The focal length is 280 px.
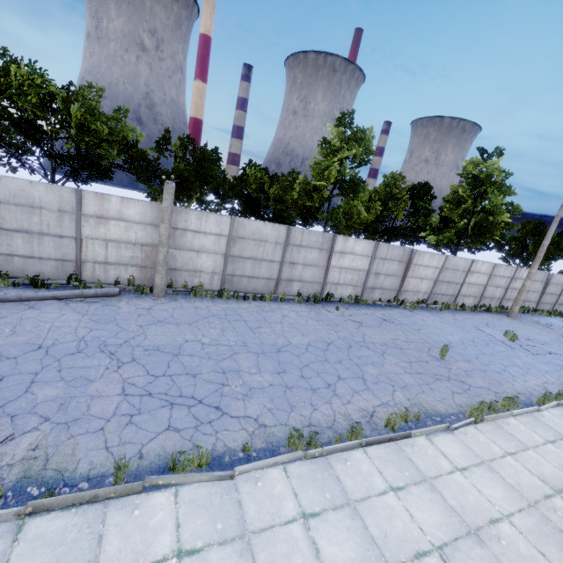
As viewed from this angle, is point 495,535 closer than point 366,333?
Yes

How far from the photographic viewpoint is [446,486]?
590 cm

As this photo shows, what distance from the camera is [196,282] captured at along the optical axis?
13.4 metres

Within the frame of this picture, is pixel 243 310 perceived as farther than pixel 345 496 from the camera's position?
Yes

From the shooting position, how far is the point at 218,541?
4.17 m

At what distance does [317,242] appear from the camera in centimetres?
1520

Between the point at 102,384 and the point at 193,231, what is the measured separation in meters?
7.52

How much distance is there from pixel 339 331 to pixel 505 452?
6481mm

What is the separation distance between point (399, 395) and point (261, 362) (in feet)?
14.4

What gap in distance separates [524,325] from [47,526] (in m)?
26.7

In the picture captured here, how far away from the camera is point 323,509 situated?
493 centimetres

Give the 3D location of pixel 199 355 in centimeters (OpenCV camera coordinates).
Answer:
(-248, 224, 849)

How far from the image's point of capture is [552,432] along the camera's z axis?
8.55 meters

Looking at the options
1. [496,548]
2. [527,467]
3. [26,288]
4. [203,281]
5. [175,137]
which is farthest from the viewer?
[175,137]

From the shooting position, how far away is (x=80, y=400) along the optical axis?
6043 mm

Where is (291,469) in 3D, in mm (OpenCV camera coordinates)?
(199, 3696, 5539)

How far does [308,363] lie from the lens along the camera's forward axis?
30.7 ft

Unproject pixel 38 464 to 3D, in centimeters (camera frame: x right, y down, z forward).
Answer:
(-403, 302, 466)

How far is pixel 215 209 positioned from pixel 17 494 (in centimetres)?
1491

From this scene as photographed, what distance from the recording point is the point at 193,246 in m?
12.8

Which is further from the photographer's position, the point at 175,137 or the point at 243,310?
the point at 175,137

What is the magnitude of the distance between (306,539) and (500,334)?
17.9 meters

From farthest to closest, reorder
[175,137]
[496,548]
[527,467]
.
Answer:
[175,137] > [527,467] > [496,548]
